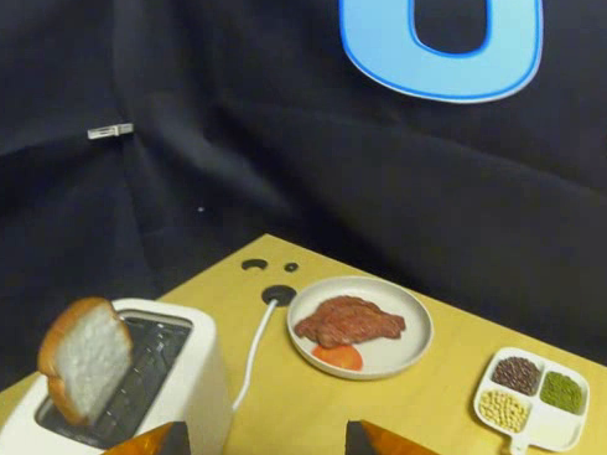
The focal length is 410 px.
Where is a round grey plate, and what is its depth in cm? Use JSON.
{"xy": [401, 350], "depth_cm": 51.1}
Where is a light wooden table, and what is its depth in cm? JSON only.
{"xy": [325, 418], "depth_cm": 42.9}
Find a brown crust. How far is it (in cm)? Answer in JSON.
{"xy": [55, 344], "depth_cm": 23.6}
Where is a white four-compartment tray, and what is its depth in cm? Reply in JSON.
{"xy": [533, 403], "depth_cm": 39.2}
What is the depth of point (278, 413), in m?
0.43
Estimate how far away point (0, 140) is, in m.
0.60
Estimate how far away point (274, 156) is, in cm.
71.8
